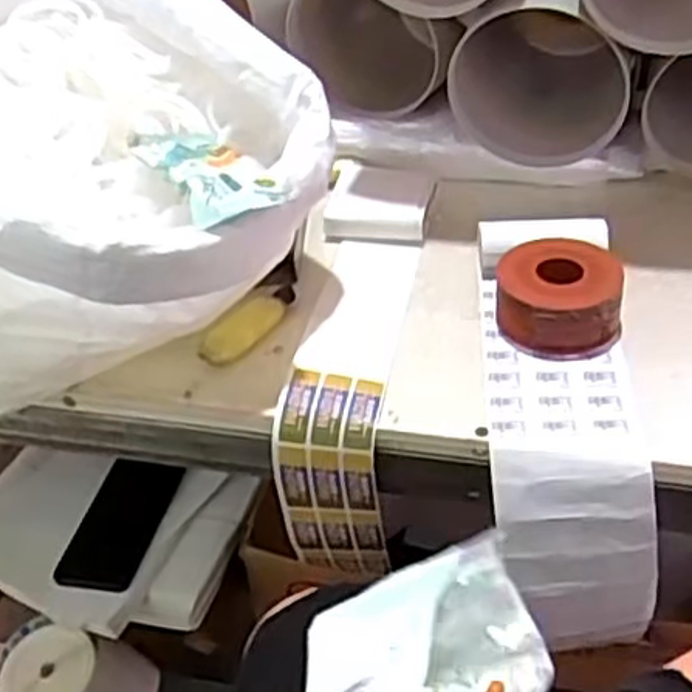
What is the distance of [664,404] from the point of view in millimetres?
672

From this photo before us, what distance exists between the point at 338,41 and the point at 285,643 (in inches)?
26.89

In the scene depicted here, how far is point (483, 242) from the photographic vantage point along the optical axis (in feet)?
2.644

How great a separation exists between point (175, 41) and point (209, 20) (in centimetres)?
3.6

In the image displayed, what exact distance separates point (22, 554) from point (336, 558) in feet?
1.131

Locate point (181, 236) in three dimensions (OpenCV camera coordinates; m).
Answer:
(-0.110, -0.074, 0.638)

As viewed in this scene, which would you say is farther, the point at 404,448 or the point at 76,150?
the point at 76,150

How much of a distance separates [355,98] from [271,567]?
59.8 cm

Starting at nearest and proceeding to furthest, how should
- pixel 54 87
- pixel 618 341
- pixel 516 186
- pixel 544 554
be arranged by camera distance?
pixel 544 554 → pixel 618 341 → pixel 54 87 → pixel 516 186

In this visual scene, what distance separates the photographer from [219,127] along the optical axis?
82.1cm

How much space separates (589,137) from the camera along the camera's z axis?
88.9 centimetres

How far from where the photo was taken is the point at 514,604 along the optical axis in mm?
268

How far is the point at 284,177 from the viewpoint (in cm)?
68.6

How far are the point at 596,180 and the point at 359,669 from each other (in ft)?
2.372

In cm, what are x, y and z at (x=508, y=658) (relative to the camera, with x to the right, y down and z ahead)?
(4.6, 8.8, 27.0)

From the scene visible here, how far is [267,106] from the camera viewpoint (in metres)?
0.781

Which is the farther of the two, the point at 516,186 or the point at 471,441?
the point at 516,186

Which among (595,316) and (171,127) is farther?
(171,127)

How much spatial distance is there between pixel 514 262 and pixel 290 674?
35.1 cm

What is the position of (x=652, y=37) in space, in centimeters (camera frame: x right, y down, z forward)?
(25.9, -26.0, 76.4)

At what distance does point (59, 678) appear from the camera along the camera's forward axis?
3.117 feet

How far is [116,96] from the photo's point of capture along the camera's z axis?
0.816 m

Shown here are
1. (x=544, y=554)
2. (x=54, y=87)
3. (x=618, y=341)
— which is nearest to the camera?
(x=544, y=554)
